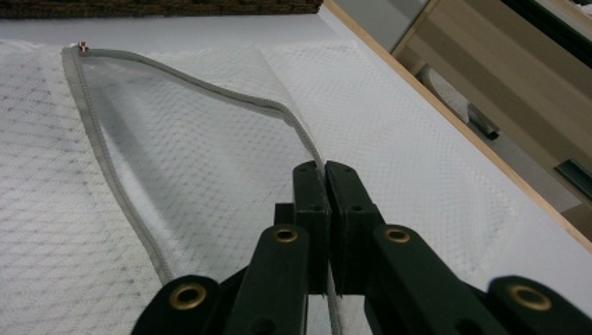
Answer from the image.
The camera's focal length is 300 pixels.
How far away from the viewer does the surface at x=394, y=151 sit?

Approximately 0.285 m.

How far does the camera sit from the surface at x=409, y=189?

0.261 m from the camera.

What is the depth value of the surface at x=69, y=172?

Roughly 0.153 m from the viewpoint.

How far back from the lens is the surface at x=405, y=140?

Roughly 0.304 m.

How far away does the surface at x=529, y=154 sit from the point where this was shot?

Roughly 1.190 m.

